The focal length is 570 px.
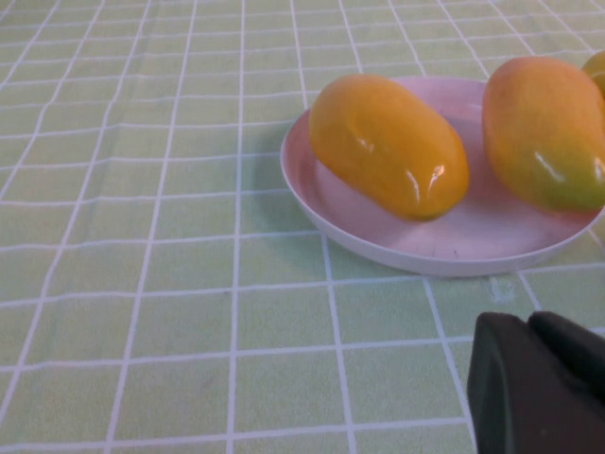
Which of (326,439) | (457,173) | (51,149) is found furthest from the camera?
(51,149)

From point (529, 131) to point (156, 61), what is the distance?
0.322m

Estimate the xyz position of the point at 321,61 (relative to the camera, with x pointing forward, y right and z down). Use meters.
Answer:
(0.483, 0.019, -0.150)

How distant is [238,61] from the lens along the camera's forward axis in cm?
48.8

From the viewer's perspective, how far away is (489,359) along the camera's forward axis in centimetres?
9.4

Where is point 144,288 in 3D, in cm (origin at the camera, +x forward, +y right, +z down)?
(29.5, -7.9, 2.5)

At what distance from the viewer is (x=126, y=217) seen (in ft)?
1.110

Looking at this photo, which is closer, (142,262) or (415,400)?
(415,400)

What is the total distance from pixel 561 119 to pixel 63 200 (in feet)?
0.935

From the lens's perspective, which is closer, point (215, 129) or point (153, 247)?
point (153, 247)

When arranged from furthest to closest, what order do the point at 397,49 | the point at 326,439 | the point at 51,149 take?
1. the point at 397,49
2. the point at 51,149
3. the point at 326,439

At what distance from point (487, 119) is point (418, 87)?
0.087 meters

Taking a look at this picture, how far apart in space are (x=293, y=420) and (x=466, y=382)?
0.076m

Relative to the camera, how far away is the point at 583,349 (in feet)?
0.306

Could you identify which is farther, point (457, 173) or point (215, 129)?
point (215, 129)

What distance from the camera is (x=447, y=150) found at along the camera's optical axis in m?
0.294

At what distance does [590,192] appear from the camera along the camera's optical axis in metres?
0.285

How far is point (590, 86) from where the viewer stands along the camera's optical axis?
1.049 ft

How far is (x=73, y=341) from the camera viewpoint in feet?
0.889

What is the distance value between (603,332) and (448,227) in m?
0.093

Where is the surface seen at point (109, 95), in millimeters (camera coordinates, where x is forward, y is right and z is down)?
(449, -148, -113)

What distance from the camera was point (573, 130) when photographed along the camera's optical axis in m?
0.290

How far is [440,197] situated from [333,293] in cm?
7.1
